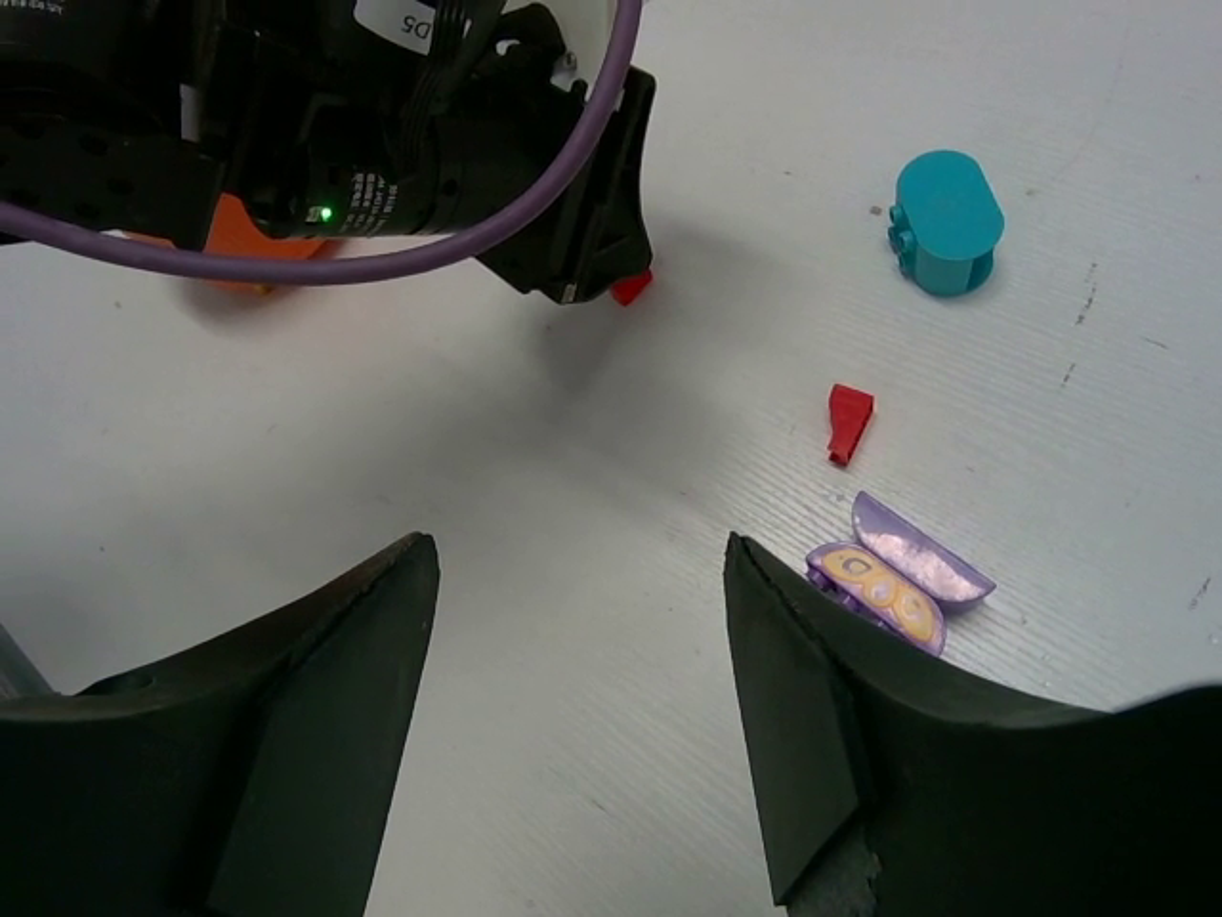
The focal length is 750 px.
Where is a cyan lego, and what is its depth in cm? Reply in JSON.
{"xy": [949, 224], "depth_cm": 34.2}
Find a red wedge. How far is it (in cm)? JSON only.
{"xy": [850, 423], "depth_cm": 34.5}
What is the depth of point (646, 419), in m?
0.390
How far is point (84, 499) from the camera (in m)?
0.494
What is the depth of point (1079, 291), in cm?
34.6
